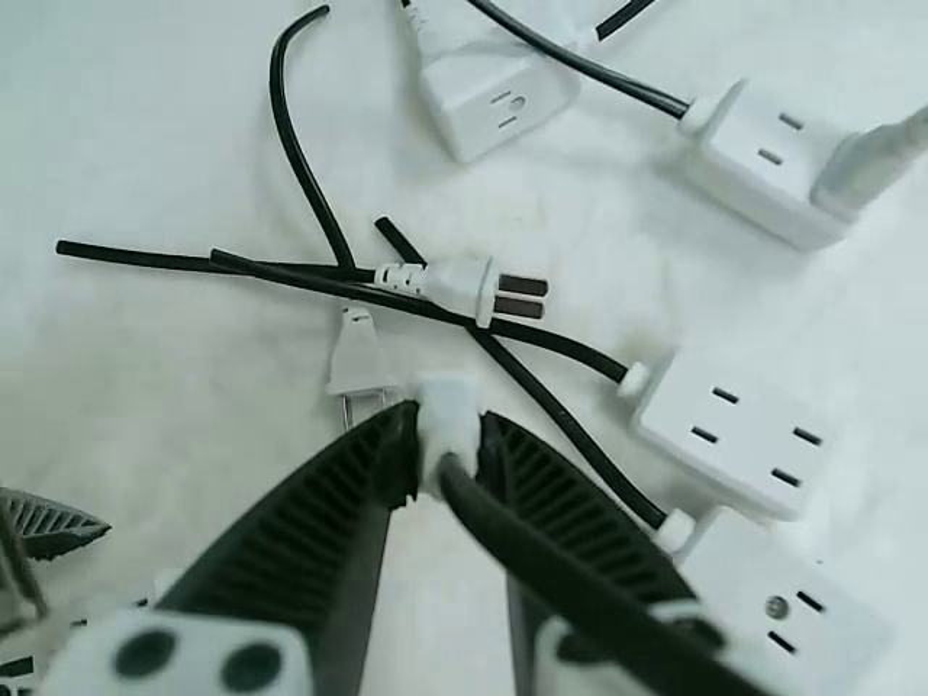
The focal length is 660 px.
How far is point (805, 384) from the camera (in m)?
0.186
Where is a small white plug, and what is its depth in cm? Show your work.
Location: (471, 289)
Endpoints: (412, 263), (542, 315)
Size in pixels = √((542 − 412)² + (315 − 263)²) = 140 px
Actual size ≈ 4.4 cm
Distance from the camera = focal length × actual size ÷ size in pixels = 660 × 4.4 ÷ 140 = 20.7 cm
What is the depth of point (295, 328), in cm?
22.6
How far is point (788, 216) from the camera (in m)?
0.183
